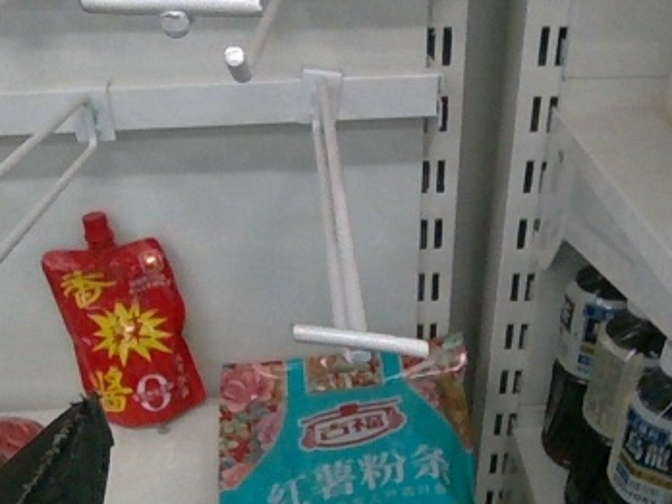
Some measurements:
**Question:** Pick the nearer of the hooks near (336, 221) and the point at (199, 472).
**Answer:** The hooks near (336, 221)

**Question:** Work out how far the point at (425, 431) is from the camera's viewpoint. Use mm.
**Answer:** About 546 mm

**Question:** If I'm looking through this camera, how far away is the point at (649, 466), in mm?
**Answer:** About 464 mm

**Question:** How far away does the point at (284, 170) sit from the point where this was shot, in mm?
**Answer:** About 564 mm

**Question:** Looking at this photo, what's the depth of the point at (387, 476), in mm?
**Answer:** About 508 mm

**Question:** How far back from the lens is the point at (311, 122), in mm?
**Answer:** About 514 mm

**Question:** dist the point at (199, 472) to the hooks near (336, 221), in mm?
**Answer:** About 319 mm

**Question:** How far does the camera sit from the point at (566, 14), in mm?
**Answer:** About 525 mm

